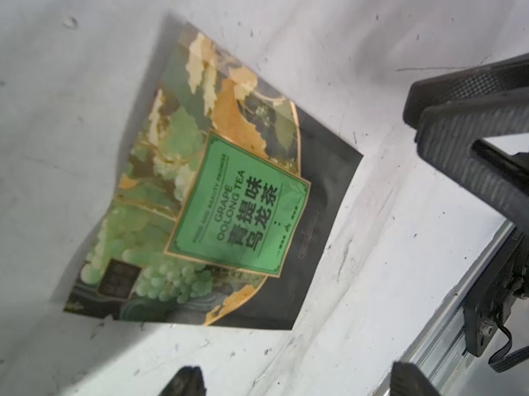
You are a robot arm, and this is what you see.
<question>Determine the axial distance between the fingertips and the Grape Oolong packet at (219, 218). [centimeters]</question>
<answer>Close to 3.5 cm.</answer>
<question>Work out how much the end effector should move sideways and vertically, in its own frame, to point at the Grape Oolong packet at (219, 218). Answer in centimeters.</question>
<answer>Move 2.3 cm to the left and 2.7 cm up.</answer>
